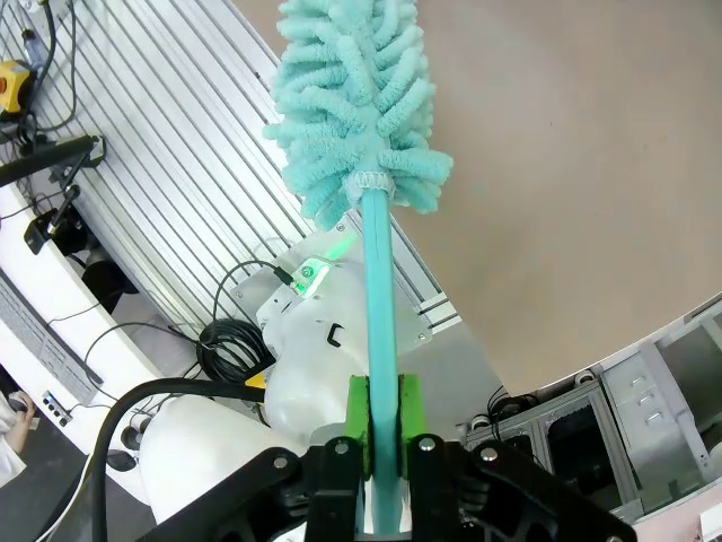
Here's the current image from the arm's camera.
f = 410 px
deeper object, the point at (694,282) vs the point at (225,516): The point at (694,282)
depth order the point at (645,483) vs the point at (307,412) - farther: The point at (645,483)
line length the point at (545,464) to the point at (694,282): 113.1 cm
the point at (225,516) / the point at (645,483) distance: 147.0 cm
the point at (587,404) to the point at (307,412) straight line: 137.9 cm
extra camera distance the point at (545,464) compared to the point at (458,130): 90.1 cm
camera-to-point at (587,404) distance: 134.0 cm
